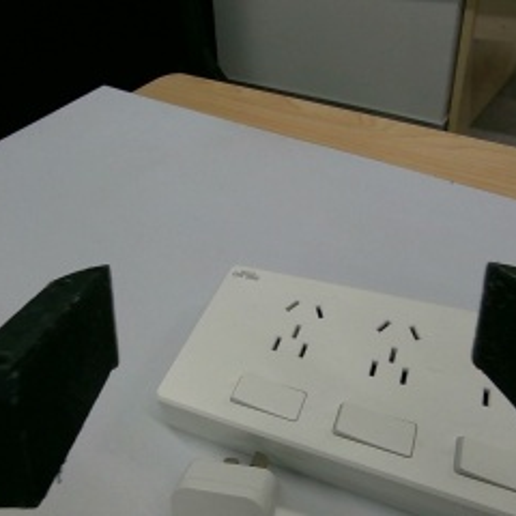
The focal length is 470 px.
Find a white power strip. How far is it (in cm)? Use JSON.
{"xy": [323, 377], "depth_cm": 19.6}
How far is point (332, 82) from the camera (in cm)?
150.0
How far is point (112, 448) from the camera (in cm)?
21.2
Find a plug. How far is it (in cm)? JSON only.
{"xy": [226, 489], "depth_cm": 15.7}
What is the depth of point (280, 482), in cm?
19.0
